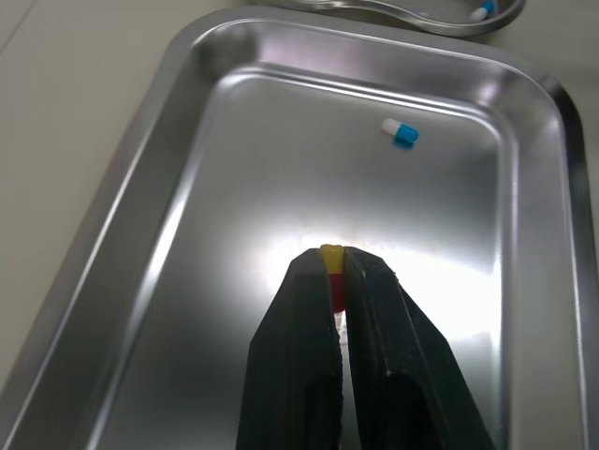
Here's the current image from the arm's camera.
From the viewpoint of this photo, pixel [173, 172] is 17.7 cm away.
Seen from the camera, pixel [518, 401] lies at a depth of 14.6 cm.
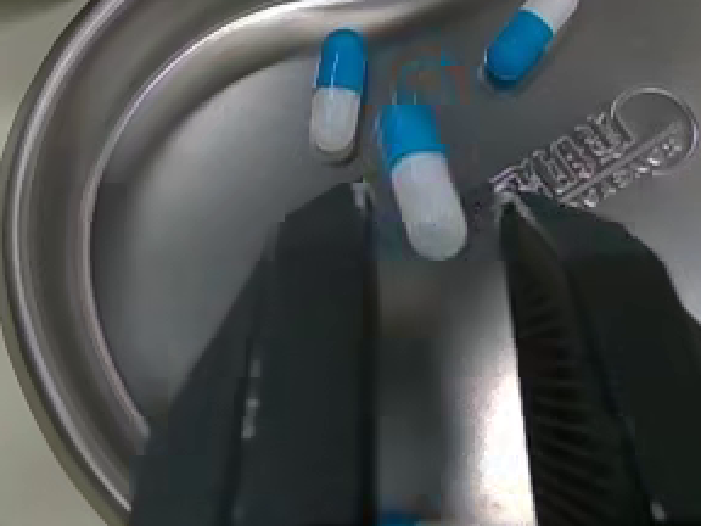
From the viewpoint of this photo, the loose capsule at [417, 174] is 14.2 cm away.
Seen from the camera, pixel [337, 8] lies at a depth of 15.6 cm.
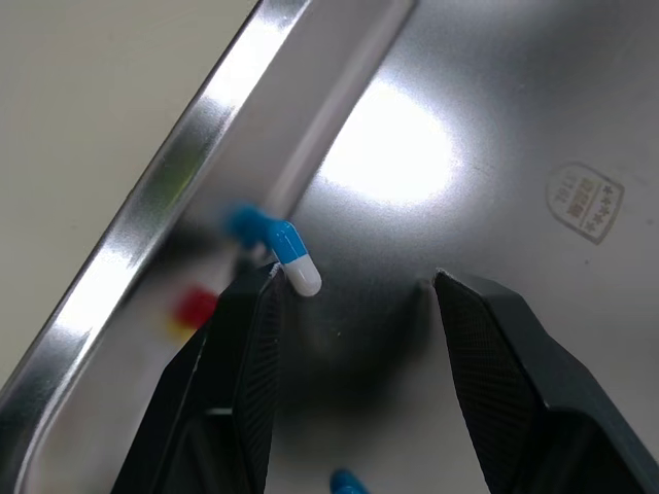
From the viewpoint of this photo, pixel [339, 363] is 10.3 cm away.
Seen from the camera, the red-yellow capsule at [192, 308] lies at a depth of 9.9 cm.
